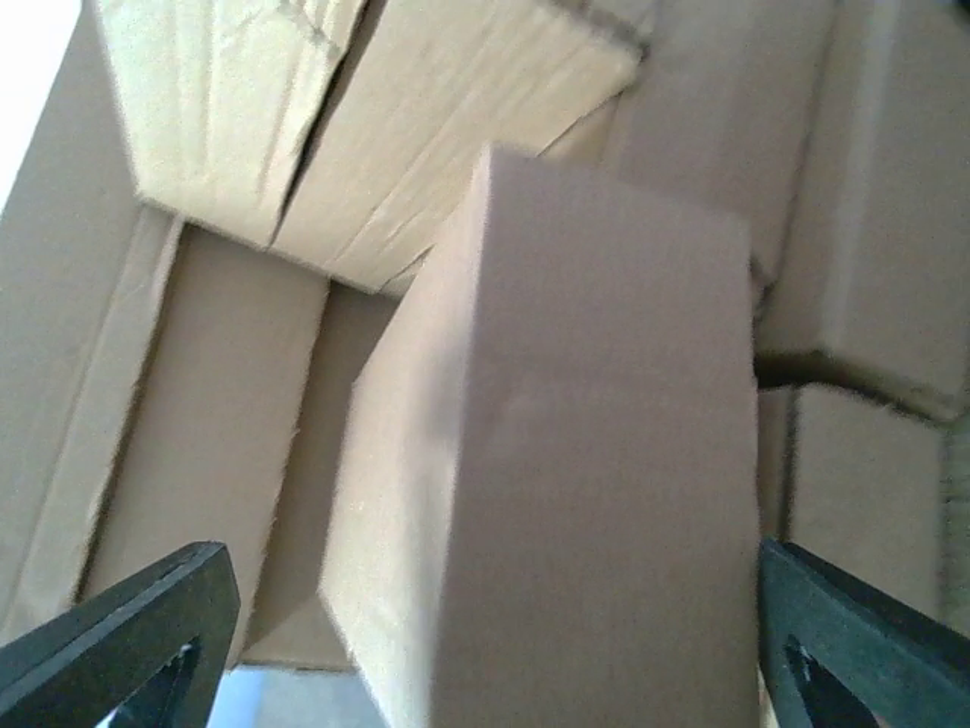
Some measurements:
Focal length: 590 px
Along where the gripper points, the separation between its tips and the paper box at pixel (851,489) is 3.2 cm.
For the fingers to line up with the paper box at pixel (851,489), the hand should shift 7.8 cm right.
